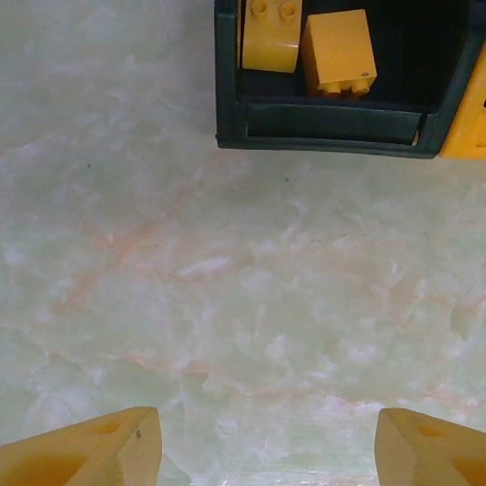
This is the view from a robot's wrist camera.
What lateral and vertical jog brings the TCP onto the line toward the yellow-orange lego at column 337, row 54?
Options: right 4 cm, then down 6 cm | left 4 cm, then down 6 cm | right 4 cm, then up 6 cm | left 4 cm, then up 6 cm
right 4 cm, then up 6 cm
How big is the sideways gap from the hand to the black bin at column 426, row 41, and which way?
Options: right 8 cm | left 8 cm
right 8 cm
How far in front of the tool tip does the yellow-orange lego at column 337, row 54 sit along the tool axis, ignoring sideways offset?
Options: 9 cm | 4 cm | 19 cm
19 cm
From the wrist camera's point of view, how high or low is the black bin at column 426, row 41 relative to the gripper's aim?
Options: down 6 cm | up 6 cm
up 6 cm
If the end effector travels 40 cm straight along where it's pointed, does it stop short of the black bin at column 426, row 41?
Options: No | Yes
No
